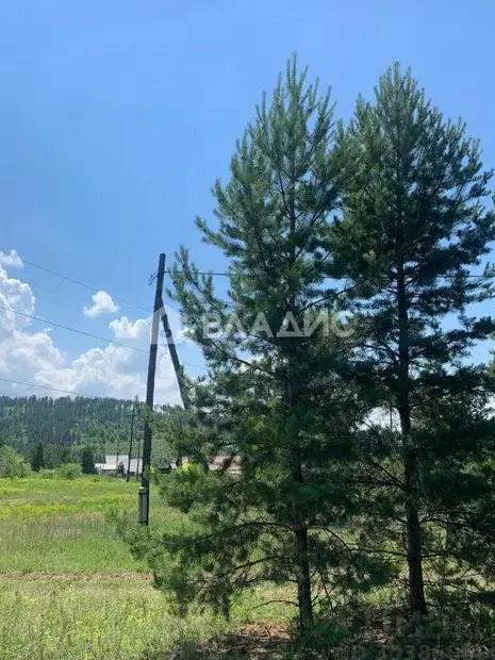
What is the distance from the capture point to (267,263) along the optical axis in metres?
6.44

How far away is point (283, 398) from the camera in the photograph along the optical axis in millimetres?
6265

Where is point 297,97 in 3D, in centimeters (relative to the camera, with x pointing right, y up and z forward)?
(66, 304, 678)

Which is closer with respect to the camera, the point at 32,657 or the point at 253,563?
the point at 32,657

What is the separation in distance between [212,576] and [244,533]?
60 cm

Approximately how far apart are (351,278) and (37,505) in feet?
103

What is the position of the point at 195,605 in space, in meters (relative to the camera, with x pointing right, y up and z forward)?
(-0.61, -3.23, 6.12)

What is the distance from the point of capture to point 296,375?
6.09 metres

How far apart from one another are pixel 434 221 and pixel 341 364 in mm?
2565

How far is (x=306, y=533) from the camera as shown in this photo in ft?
19.6

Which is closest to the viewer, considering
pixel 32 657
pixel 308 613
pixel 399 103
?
pixel 32 657

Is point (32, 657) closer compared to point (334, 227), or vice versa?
point (32, 657)

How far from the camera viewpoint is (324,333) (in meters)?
6.39

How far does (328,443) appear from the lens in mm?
5810

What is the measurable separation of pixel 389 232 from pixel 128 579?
8.77 metres

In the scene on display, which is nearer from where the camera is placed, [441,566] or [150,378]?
[441,566]

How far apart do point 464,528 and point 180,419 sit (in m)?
3.77

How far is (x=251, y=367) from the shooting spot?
6392mm

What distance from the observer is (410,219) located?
22.8ft

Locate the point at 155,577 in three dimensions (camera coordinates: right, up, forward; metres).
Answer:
(-1.04, -2.81, 5.93)

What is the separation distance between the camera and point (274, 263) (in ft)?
21.1

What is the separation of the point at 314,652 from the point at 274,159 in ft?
19.2

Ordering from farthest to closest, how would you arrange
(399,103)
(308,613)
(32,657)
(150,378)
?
(150,378) > (399,103) > (308,613) > (32,657)
